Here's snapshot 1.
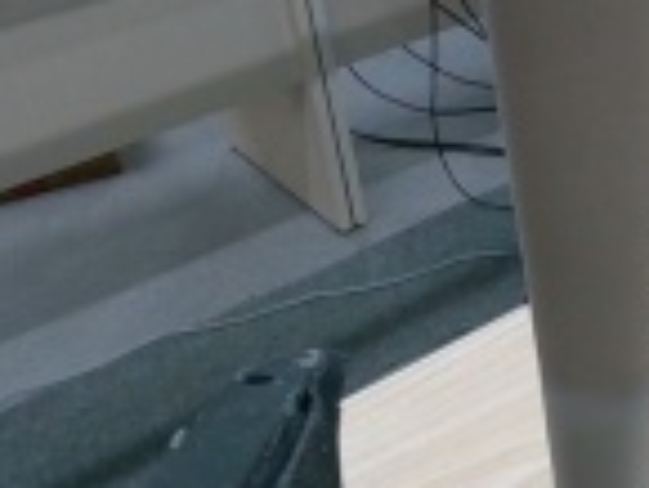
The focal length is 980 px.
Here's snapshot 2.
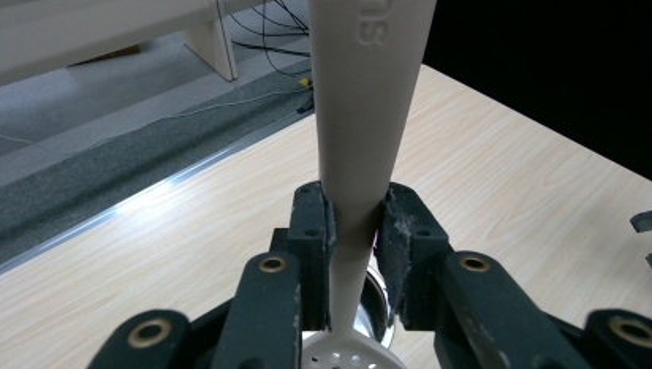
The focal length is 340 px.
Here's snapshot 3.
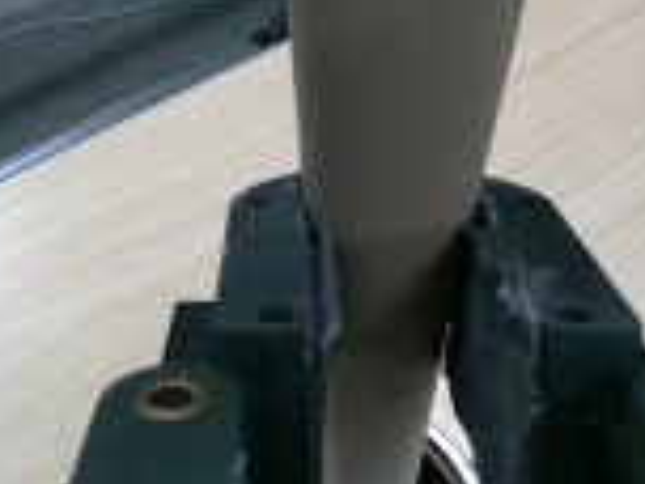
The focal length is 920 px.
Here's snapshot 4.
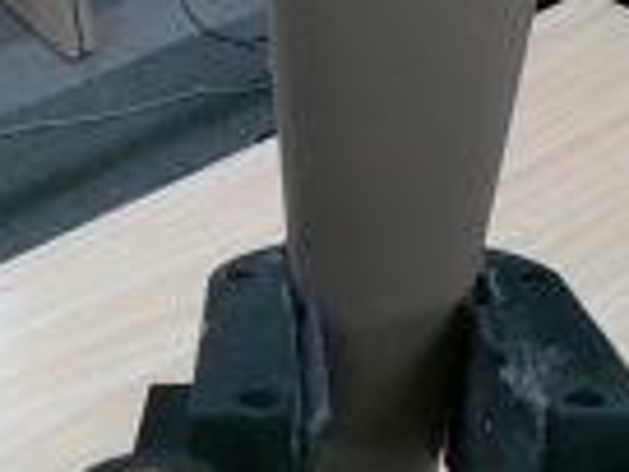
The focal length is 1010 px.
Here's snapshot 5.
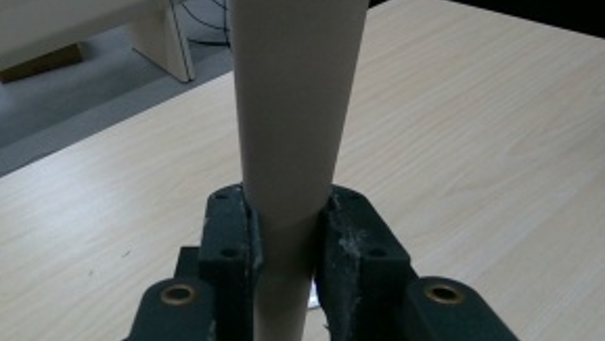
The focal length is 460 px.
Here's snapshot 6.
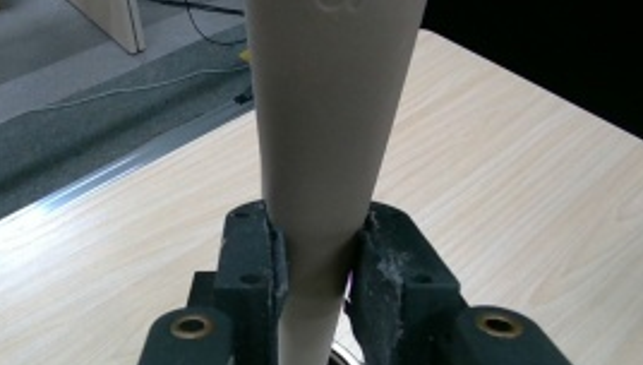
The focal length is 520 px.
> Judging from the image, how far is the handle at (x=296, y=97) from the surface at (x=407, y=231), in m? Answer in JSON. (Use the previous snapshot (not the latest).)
{"result_m": 0.33}
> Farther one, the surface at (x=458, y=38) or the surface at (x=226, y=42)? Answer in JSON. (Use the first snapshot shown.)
{"result": "surface at (x=458, y=38)"}
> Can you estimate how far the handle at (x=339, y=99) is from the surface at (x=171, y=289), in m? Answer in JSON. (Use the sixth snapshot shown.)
{"result_m": 0.38}
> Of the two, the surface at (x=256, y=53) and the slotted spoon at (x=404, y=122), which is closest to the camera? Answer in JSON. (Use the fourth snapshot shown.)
{"result": "slotted spoon at (x=404, y=122)"}
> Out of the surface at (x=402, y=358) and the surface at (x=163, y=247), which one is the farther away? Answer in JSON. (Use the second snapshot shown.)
{"result": "surface at (x=163, y=247)"}
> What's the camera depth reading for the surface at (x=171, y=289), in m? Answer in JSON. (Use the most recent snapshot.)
{"result_m": 0.42}
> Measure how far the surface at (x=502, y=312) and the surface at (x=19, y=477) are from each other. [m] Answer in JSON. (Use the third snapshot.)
{"result_m": 0.37}
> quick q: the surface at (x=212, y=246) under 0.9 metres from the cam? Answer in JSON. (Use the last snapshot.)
{"result": true}
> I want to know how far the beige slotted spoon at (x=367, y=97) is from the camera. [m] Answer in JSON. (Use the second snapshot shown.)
{"result_m": 0.07}
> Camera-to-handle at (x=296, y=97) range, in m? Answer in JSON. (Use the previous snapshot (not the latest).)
{"result_m": 0.07}
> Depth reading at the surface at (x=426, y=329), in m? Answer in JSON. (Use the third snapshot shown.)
{"result_m": 0.11}
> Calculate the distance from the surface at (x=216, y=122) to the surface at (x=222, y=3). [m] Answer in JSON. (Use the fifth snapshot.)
{"result_m": 1.79}
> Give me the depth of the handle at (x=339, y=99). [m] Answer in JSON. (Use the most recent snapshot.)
{"result_m": 0.07}
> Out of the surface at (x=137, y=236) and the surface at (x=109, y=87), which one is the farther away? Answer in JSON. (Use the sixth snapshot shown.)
{"result": "surface at (x=109, y=87)"}
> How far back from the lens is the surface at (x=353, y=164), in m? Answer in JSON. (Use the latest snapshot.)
{"result_m": 0.08}
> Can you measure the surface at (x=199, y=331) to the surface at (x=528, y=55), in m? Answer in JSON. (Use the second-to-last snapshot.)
{"result_m": 0.63}
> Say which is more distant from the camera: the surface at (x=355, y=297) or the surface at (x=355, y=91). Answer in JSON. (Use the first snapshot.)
{"result": "surface at (x=355, y=91)"}
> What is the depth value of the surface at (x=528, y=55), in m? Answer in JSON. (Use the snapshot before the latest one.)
{"result_m": 0.60}
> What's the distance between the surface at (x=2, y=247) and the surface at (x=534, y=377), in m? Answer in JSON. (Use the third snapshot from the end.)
{"result_m": 1.40}
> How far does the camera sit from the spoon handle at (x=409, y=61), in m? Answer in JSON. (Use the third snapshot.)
{"result_m": 0.08}
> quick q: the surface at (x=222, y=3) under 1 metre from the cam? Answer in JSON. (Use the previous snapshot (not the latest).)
{"result": false}
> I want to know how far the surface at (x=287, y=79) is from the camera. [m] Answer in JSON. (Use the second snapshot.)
{"result_m": 1.69}
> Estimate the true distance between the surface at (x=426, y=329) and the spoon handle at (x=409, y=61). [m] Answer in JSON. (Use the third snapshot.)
{"result_m": 0.04}
